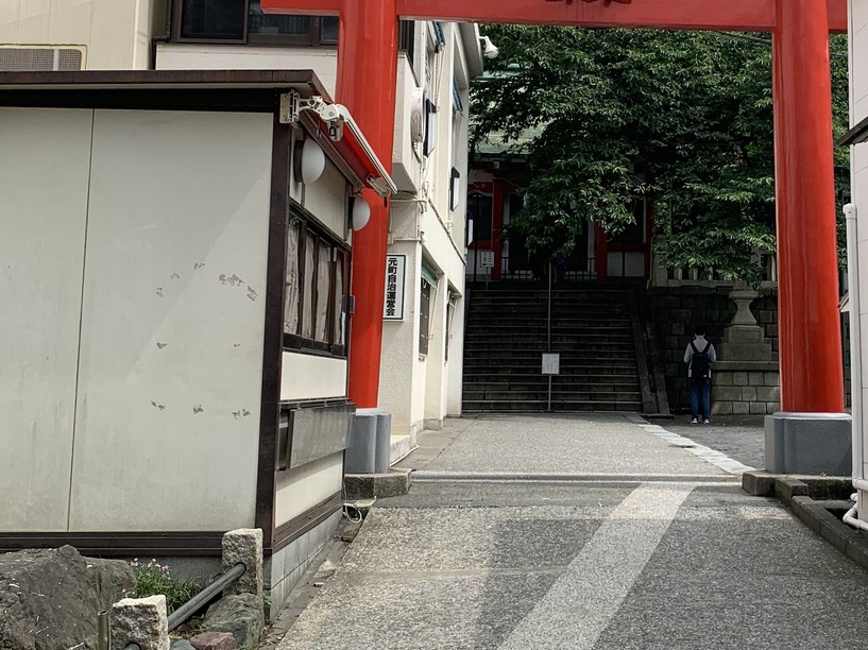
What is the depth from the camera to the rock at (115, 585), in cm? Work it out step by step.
Edges: (107, 558), (107, 612)
Actual span parallel to the image plane ≈ 26.8 cm
Span in pixels = 612 − 558 = 54 px
Focal length ≈ 1280 px
Distance = focal length × actual span ÷ span in pixels = 1280 × 26.8 ÷ 54 = 635.3 cm
